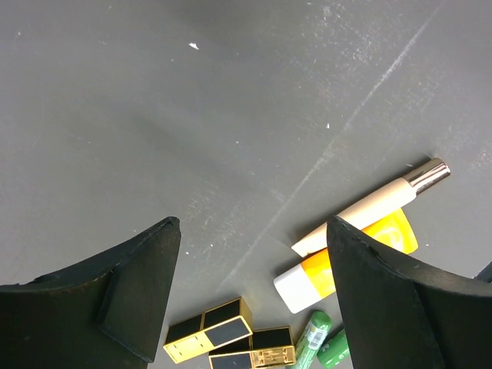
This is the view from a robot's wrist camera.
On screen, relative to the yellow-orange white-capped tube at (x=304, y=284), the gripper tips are higher.
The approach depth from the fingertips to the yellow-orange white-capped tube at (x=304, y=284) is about 0.012 m.
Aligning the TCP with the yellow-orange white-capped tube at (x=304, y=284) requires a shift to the right.
